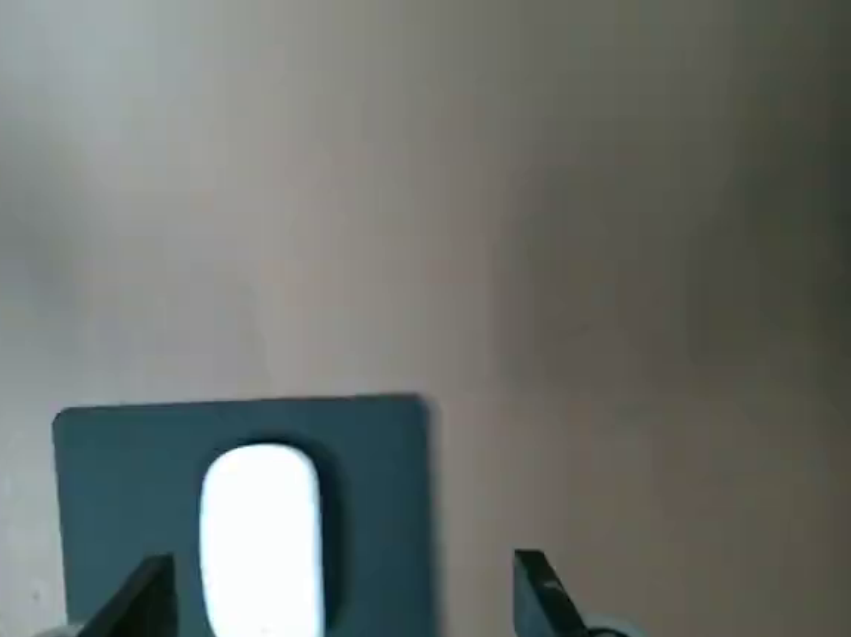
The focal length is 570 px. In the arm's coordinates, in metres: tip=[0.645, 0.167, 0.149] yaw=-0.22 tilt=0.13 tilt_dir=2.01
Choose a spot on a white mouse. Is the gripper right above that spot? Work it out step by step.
White mouse: pixel (258, 509)
Where the gripper would land: (387, 455)
Gap right in the picture ≈ -0.065 m
Gap up in the picture ≈ -0.026 m
Picture right, in the arm's axes = (cos(yaw), sin(yaw)) = (cos(-0.22), sin(-0.22)) = (0.976, -0.218)
Picture up, in the arm's axes = (-sin(yaw), cos(yaw)) = (0.218, 0.976)
Move = gap right · picture right + gap up · picture up = -0.065 · (0.976, -0.218) + (-0.026) · (0.218, 0.976) = (-0.069, -0.011) m
Target = tip + move = (0.645, 0.167) + (-0.069, -0.011) = (0.576, 0.156) m
Distance to move = √((-0.069)² + (-0.011)²) = 0.070 m
Lined up (within 0.02 m)? 0.070 ≥ 0.02, so no
